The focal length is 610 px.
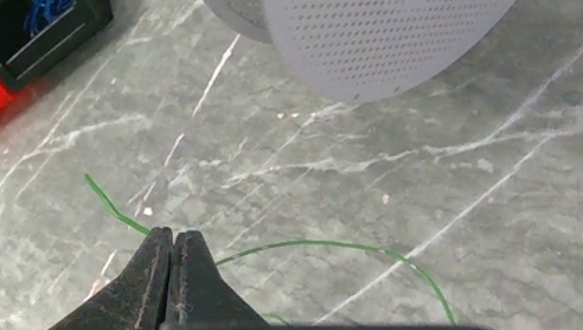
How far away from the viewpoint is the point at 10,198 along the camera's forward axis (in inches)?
20.52

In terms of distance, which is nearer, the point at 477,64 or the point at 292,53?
the point at 292,53

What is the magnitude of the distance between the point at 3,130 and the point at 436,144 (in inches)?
16.45

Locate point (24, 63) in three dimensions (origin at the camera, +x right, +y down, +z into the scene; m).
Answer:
(-0.235, -0.090, 0.503)

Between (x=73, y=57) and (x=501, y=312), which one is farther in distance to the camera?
(x=73, y=57)

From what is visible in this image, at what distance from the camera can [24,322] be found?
465 millimetres

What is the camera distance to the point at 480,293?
31.2 cm

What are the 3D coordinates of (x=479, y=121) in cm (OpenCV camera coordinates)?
(9.7, -2.3, 33.7)

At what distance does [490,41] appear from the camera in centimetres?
34.6

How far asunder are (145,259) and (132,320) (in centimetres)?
3.3

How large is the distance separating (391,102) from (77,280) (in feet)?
0.885

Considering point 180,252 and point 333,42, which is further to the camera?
point 333,42

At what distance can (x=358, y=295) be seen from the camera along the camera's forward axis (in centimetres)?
34.0

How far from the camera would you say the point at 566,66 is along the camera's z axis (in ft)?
1.061

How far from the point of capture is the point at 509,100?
332 mm

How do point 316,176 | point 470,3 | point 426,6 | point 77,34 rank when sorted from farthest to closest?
point 77,34 → point 316,176 → point 470,3 → point 426,6

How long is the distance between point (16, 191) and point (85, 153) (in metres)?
0.091

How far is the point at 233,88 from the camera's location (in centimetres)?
42.7

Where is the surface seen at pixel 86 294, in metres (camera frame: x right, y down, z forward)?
(-0.155, 0.098, 0.440)

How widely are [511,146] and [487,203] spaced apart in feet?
0.103

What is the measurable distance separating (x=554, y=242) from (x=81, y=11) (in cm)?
37.9

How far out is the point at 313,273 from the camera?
357mm

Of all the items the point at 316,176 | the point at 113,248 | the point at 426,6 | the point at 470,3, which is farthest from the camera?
the point at 113,248
